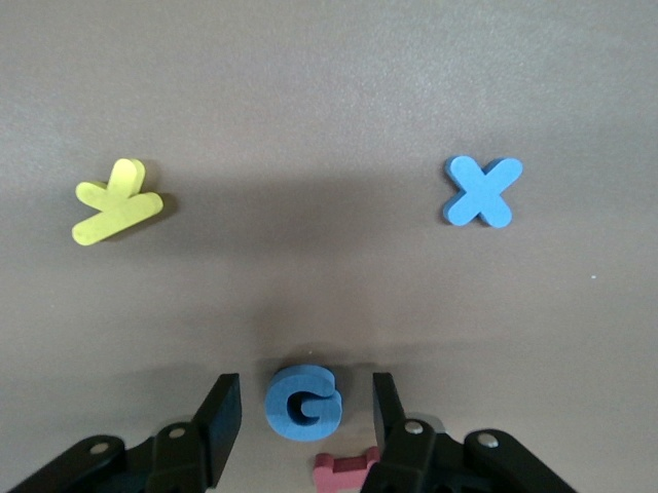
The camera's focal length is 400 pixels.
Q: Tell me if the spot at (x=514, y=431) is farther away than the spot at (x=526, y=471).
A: Yep
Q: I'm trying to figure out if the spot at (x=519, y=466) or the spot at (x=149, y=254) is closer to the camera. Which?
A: The spot at (x=519, y=466)
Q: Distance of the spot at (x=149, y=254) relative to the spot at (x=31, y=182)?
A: 51 mm
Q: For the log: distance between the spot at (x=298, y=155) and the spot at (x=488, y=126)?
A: 68 mm
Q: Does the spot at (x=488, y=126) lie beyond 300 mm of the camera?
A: Nope
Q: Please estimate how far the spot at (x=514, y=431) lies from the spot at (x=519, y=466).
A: 83 mm
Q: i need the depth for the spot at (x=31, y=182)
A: 149 mm
